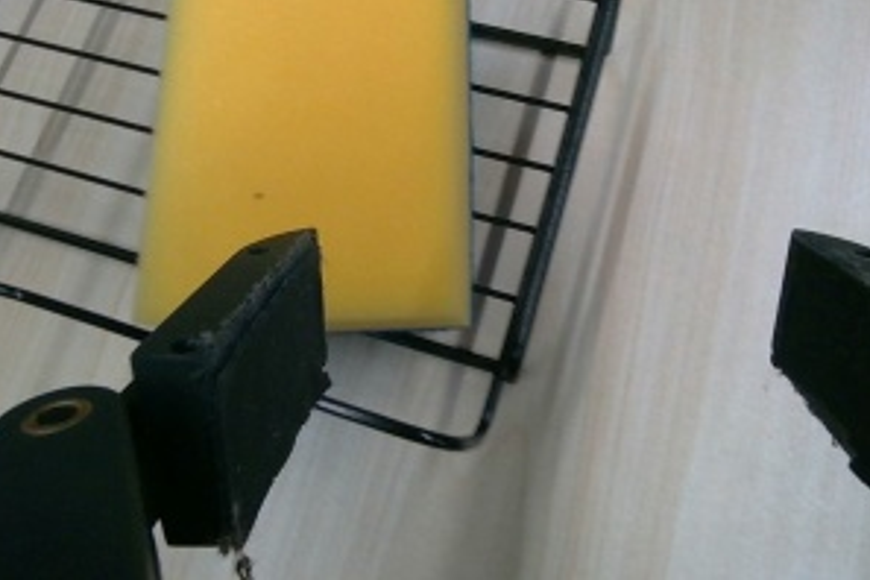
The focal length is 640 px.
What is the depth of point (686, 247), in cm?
19.3
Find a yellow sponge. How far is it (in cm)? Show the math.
Position in the image: (311, 133)
Edge pixels: (162, 103), (467, 103)
Span in the image = 467 - 162 = 305 px
Real span ≈ 7.1 cm
Distance from the camera = focal length · real span / span in the image = 640 · 7.1 / 305 = 14.9 cm
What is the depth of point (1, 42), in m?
0.233
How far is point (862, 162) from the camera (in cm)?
19.5
